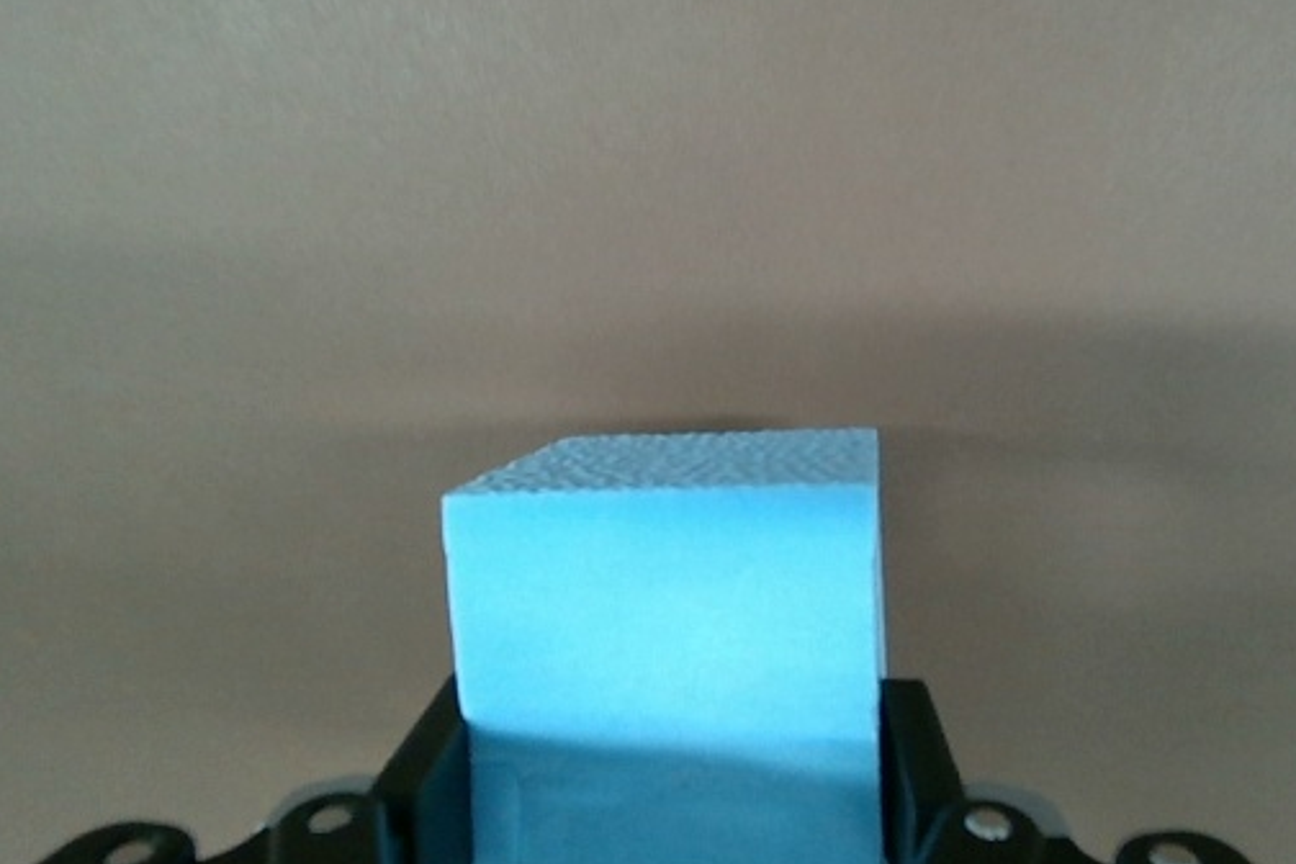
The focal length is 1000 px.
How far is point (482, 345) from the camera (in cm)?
20.6
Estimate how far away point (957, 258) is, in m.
0.202
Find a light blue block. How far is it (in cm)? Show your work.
Pixel: (669, 628)
Opposite edges: (459, 692), (878, 679)
Apparent size = √((878 − 459)² + (692 − 679)²) = 419 px
Real size ≈ 5.4 cm
Depth = focal length × real size / apparent size = 1000 × 5.4 / 419 = 12.9 cm
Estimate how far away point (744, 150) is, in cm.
19.8
